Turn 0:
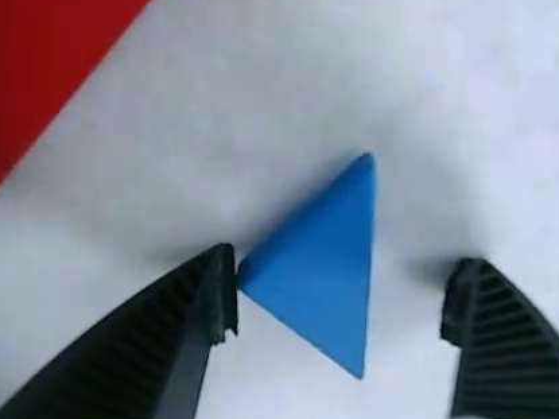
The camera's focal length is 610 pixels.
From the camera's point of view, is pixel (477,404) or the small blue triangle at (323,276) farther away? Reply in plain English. Ranking the small blue triangle at (323,276) and pixel (477,404) by depth, the farther comes out as the small blue triangle at (323,276).
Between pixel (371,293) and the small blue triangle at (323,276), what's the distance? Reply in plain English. Measured point to point, pixel (371,293) and the small blue triangle at (323,276) are 0.5 in apart.
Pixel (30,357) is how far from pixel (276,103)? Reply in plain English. The actual distance between pixel (276,103) and pixel (30,357) is close to 3.2 in.
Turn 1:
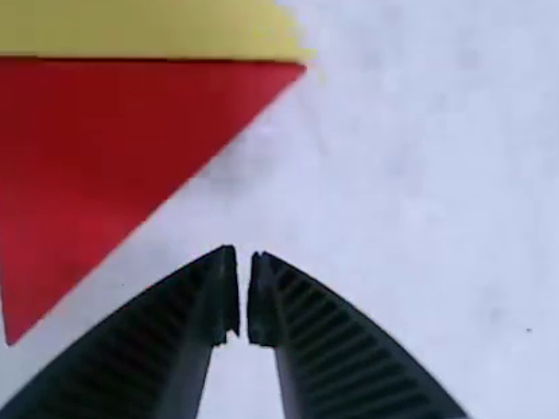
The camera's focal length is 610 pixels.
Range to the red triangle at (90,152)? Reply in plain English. Looking through the camera, the red triangle at (90,152) is about 5.4 in away.
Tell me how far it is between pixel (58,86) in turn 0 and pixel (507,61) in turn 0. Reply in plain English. The actual distance between pixel (58,86) in turn 0 and pixel (507,61) in turn 0 is close to 2.9 in.
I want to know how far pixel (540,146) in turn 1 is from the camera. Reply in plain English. Seen from the camera, pixel (540,146) in turn 1 lies at a depth of 5.7 in.
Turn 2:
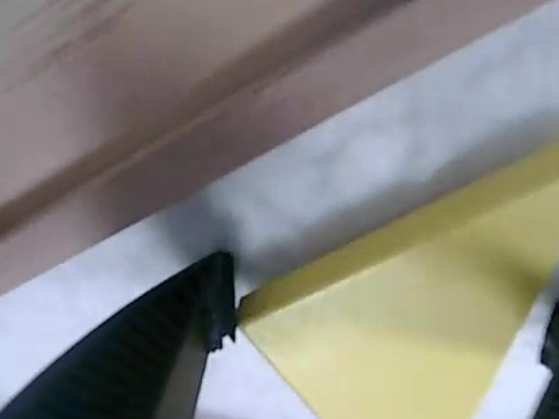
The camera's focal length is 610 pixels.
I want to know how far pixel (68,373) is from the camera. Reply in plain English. The distance between the lens and pixel (68,373) is 3.6 in.
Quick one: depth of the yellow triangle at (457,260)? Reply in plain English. Looking through the camera, the yellow triangle at (457,260) is about 4.1 in away.
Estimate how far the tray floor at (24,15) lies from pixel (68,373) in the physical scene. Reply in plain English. The distance separating pixel (68,373) and the tray floor at (24,15) is roughly 2.1 in.
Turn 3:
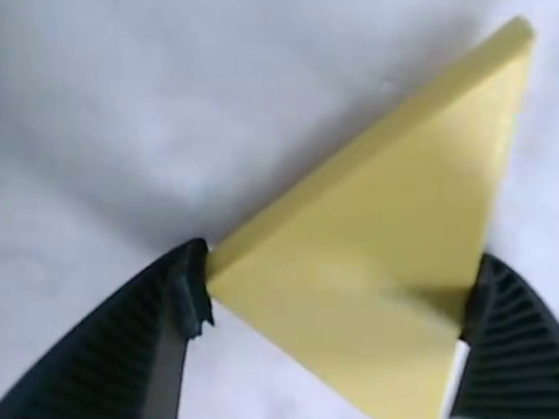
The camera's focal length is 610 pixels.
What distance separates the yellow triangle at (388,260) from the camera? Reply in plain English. Measured from the camera, the yellow triangle at (388,260) is 4.6 in away.
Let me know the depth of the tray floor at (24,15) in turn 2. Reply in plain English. The tray floor at (24,15) in turn 2 appears at a camera distance of 3.6 in.
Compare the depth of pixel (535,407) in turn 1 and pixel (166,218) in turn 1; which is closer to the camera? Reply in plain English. The nearer to the camera, of pixel (535,407) in turn 1 and pixel (166,218) in turn 1, is pixel (166,218) in turn 1.
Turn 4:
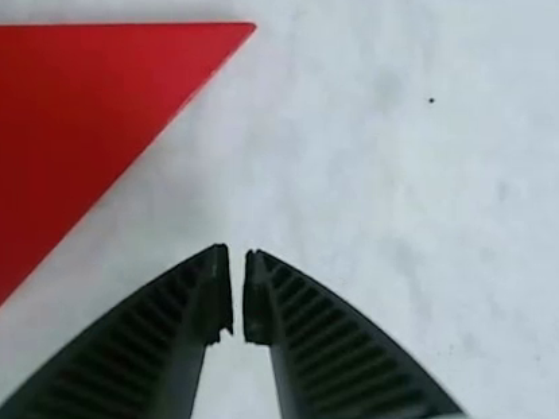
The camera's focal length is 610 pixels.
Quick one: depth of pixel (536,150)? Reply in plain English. The distance between the camera and pixel (536,150) comes out to 6.0 in.
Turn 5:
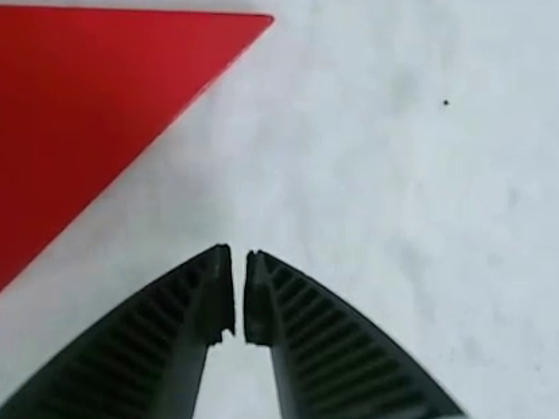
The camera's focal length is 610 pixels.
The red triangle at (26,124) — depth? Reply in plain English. Relative to the camera, the red triangle at (26,124) sits at a depth of 4.8 in.
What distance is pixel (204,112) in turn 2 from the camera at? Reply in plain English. The distance from the camera to pixel (204,112) in turn 2 is 3.8 in.
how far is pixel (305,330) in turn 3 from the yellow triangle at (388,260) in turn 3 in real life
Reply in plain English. distance from the yellow triangle at (388,260) in turn 3 to pixel (305,330) in turn 3 is roughly 1.0 in
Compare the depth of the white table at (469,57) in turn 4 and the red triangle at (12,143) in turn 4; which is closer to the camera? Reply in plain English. Checking the white table at (469,57) in turn 4 against the red triangle at (12,143) in turn 4, the one with less depth is the red triangle.
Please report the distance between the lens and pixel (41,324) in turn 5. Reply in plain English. Pixel (41,324) in turn 5 has a depth from the camera of 5.3 in.
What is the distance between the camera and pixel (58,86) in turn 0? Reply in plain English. Pixel (58,86) in turn 0 sits 3.9 in from the camera.
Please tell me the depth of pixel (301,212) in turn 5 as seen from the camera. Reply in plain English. The z-distance from the camera to pixel (301,212) in turn 5 is 5.6 in.
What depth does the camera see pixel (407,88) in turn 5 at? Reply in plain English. Along the camera's viewing axis, pixel (407,88) in turn 5 is 5.5 in out.
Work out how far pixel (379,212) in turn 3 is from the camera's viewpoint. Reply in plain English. The camera sees pixel (379,212) in turn 3 at a depth of 4.4 in.
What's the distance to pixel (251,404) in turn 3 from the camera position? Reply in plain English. Judging by eye, pixel (251,404) in turn 3 is 5.8 in from the camera.
